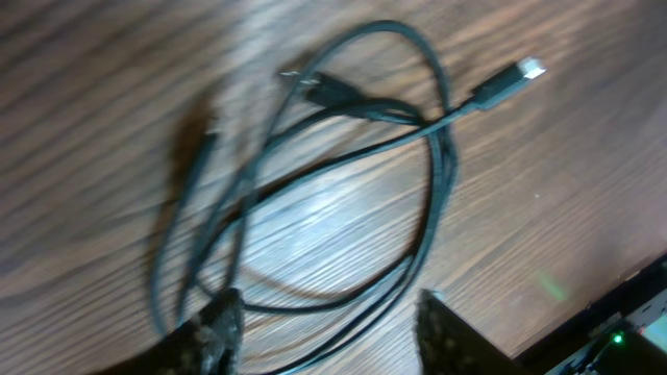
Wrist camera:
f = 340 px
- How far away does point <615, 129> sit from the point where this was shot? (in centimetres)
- 24.7cm.
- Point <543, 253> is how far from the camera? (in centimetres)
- 29.2cm.
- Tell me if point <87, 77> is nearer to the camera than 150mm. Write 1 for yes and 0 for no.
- 1
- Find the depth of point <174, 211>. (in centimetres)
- 15.0cm.
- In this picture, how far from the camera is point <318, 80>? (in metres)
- 0.146m.
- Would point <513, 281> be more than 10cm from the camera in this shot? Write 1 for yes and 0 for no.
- 1
